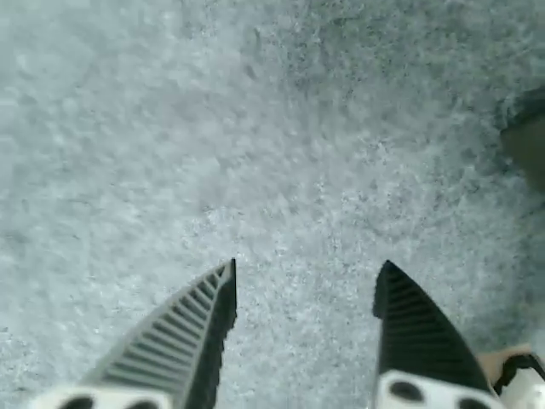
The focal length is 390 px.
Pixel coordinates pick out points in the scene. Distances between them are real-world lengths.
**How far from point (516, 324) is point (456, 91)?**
16.2 cm

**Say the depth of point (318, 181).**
21.6 cm

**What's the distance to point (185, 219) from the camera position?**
22.5 cm

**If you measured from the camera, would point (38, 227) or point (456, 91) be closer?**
point (456, 91)

